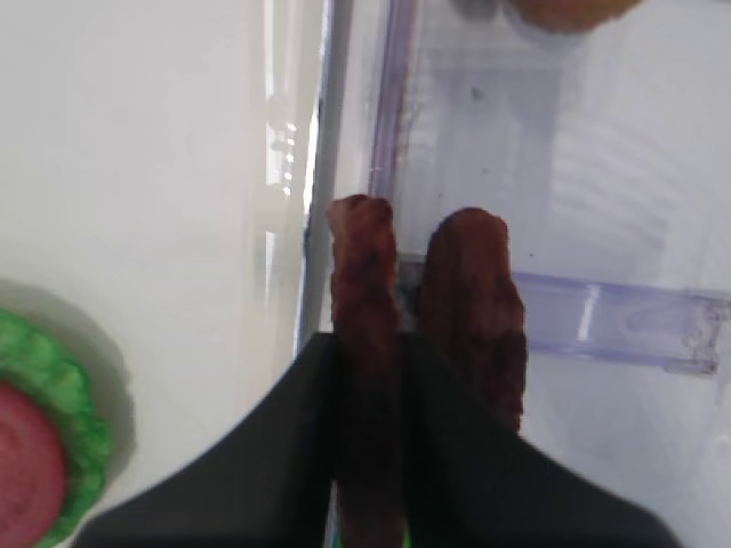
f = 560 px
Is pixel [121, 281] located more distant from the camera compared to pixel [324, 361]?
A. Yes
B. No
A
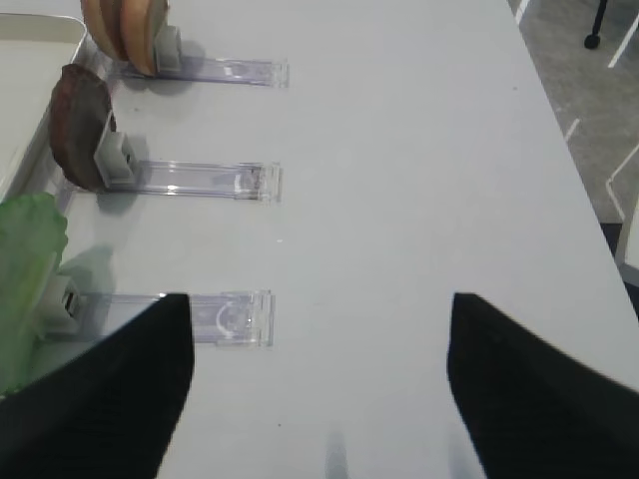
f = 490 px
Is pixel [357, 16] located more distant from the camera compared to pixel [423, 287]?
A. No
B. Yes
B
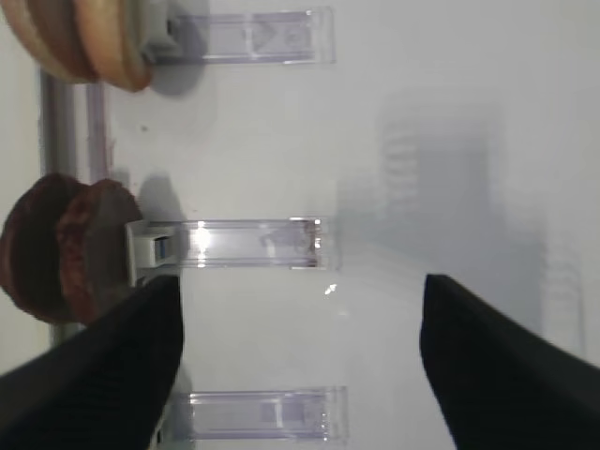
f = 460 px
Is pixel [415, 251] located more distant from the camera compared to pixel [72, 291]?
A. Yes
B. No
A
